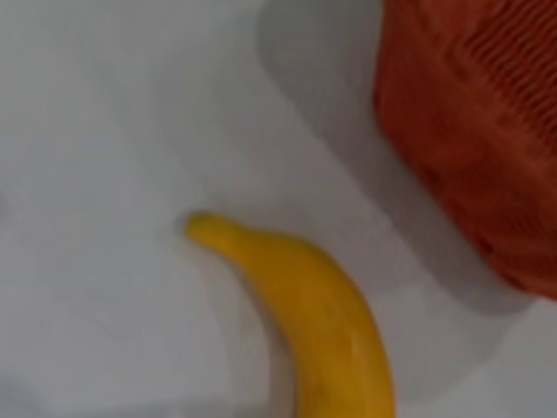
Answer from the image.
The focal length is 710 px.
Query: Assess if the banana at (318,351) is at a larger distance from the camera than the orange basket at (530,110).
Result: no
Query: Depth estimate for the spot at pixel (184,38), please. Measure in millimeters.
Result: 341
Query: In this photo, does the spot at pixel (300,163) lie less than 150 mm from the point the shot was taken from?
Result: no
Query: What is the Euclidean distance between the spot at pixel (266,47) and the banana at (318,351), in millimeters?
Result: 153
Query: What is the depth value of the spot at pixel (266,47), in millimeters?
Result: 354
Query: what's the real distance the spot at pixel (268,70) to the orange basket at (530,110)
Measure in millimeters.
Result: 147
Query: Need depth of the spot at pixel (435,329) from the camera. Measure in millimeters.
Result: 347
